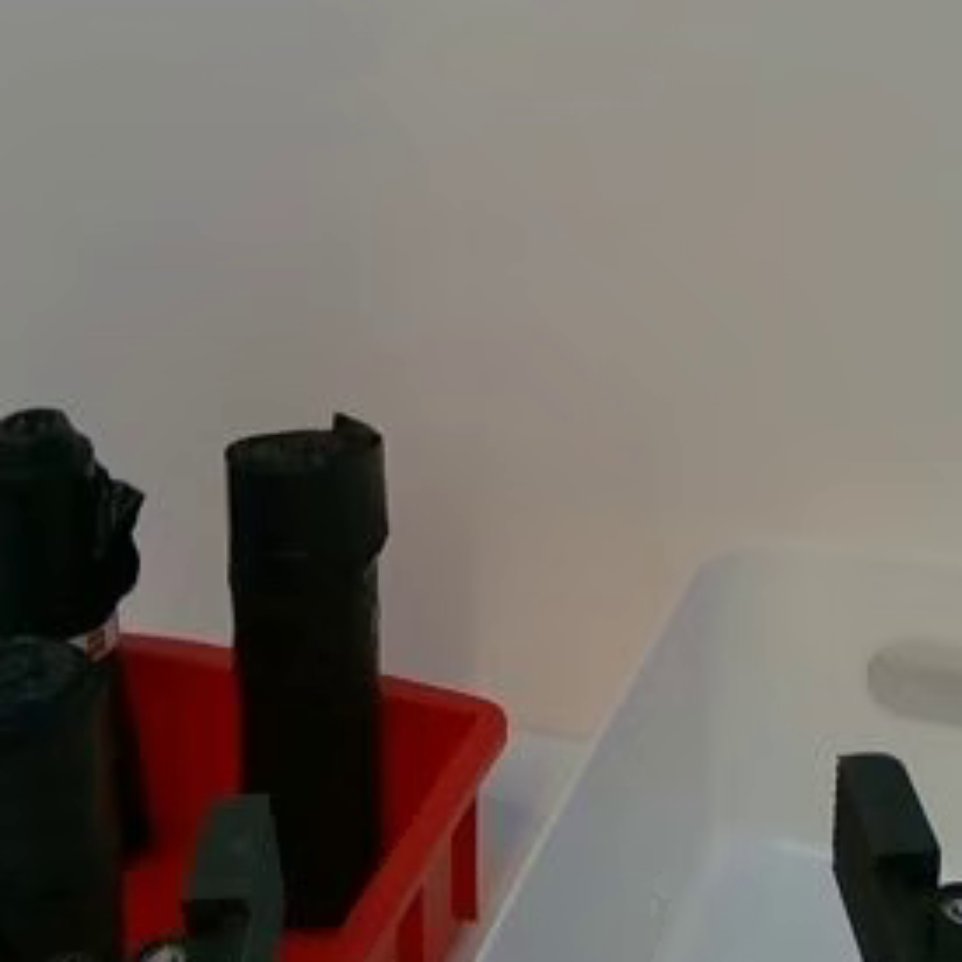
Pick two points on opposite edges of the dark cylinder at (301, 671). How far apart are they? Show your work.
Physical span ≈ 4.3 cm
Opposite edges: (236, 671), (376, 671)
Span in the image = 376 - 236 = 140 px
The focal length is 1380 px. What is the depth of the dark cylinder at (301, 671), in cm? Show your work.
Depth = focal length × physical span / span in the image = 1380 × 4.3 / 140 = 42.4 cm
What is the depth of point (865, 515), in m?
0.50
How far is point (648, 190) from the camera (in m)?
0.48
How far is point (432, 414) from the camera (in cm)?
53.9
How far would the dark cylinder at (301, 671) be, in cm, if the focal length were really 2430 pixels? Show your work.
Depth = focal length × physical span / span in the image = 2430 × 4.3 / 140 = 74.6 cm
